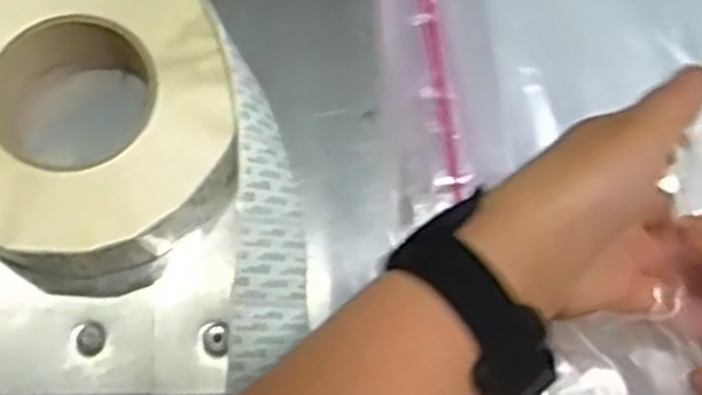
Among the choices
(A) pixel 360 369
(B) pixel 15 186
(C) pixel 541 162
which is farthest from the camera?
(B) pixel 15 186

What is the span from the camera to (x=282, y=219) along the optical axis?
1.378ft

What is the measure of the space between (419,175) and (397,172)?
0.01 meters

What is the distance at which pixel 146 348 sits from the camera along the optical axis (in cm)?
42.1

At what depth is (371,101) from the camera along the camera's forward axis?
470 millimetres

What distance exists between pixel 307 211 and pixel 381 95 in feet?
0.23

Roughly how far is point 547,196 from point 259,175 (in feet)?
0.44

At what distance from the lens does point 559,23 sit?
0.47 m

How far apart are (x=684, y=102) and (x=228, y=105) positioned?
188 millimetres

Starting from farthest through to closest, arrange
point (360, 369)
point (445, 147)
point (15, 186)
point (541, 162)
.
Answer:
point (445, 147), point (15, 186), point (541, 162), point (360, 369)

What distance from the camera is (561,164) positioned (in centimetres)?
34.5

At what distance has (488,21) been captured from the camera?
470 millimetres

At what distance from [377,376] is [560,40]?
0.23 metres

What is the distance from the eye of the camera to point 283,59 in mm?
489

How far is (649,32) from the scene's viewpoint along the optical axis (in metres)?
0.47

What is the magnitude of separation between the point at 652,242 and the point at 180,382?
0.697 feet

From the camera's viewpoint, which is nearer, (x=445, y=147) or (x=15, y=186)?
(x=15, y=186)

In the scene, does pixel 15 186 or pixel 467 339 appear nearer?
pixel 467 339

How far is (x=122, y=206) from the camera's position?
1.317ft

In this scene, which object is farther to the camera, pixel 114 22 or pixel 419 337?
pixel 114 22

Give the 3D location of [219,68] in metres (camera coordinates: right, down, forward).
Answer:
(-0.061, -0.060, 0.419)

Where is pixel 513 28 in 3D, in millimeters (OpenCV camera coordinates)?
(79, -84, 467)

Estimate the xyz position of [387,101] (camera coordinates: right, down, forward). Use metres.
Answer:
(0.017, -0.049, 0.467)
